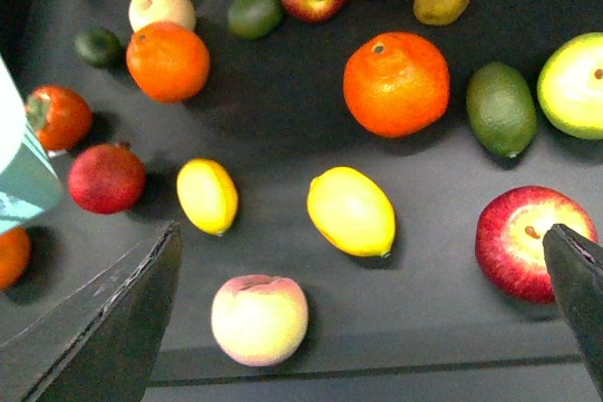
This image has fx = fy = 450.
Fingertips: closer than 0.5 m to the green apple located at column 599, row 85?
Yes

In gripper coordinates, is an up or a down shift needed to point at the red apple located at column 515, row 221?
down

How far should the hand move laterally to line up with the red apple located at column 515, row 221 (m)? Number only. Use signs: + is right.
+0.128

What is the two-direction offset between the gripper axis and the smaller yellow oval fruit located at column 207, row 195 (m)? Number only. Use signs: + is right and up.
[-0.125, -0.201]

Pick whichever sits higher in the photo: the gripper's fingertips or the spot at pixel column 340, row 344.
The gripper's fingertips

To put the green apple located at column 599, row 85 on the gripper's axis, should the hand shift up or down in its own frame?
down

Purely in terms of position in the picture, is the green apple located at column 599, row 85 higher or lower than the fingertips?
Higher

